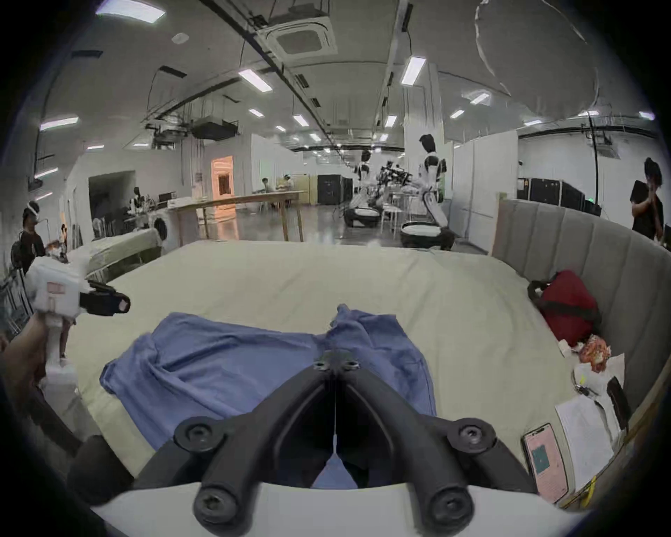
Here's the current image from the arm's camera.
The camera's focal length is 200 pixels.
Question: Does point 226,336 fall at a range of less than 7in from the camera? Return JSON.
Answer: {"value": false}

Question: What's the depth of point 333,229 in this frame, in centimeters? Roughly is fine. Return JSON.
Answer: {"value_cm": 385}

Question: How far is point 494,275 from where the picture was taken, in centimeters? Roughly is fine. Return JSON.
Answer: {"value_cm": 66}

